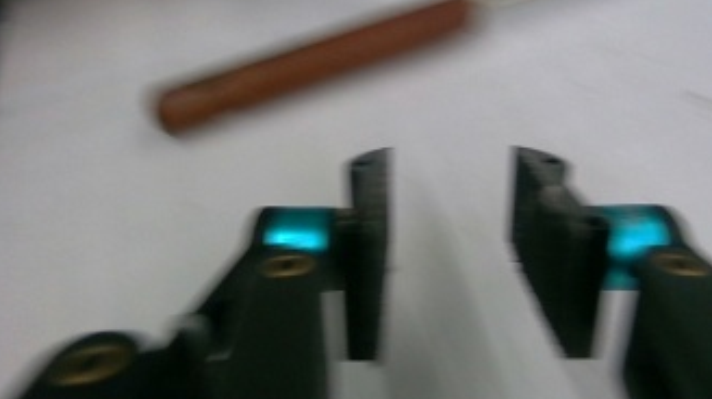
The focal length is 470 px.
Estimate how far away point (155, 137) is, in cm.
17.4
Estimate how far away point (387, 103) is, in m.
0.177
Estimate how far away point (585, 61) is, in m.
0.185
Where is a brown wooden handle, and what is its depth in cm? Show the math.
Position in the image: (233, 89)
Opposite edges: (160, 115), (470, 10)
Size in the image = √((470 − 160)² + (115 − 10)²) = 327 px
Physical size ≈ 12.3 cm
Depth = focal length × physical size / size in the image = 470 × 12.3 / 327 = 17.7 cm
